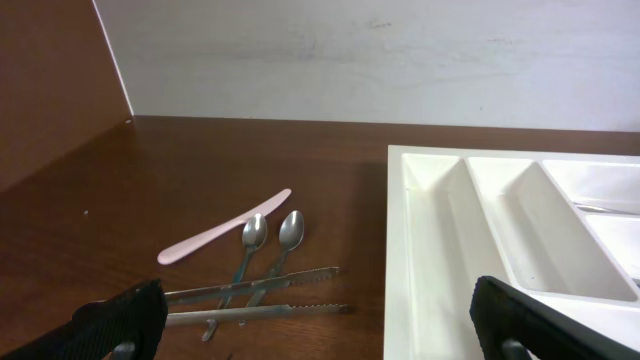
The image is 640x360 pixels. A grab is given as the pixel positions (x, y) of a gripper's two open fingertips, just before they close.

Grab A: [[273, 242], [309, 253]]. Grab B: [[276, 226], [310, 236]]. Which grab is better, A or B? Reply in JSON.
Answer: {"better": "B", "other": "misses"}

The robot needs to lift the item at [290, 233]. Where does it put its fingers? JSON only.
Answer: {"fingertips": [[275, 227], [310, 236]]}

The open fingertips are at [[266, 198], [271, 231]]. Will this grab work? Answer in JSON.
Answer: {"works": false, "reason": "slips"}

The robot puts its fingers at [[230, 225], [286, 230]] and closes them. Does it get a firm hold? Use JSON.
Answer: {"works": false, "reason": "slips"}

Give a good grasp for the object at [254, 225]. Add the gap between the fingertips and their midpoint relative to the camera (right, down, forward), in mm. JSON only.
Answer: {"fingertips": [[255, 209], [258, 250]], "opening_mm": 72, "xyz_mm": [-74, 54, 370]}

